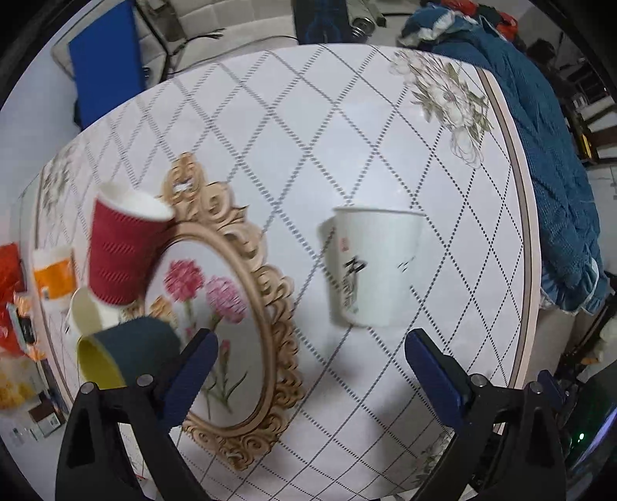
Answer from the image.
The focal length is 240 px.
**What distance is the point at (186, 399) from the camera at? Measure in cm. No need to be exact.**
8

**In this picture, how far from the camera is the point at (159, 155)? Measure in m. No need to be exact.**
0.21

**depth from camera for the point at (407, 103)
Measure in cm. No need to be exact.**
21

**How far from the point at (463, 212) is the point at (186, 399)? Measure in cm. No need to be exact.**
28

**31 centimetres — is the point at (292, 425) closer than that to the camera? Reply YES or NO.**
YES.

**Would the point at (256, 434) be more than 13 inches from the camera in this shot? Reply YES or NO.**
NO.

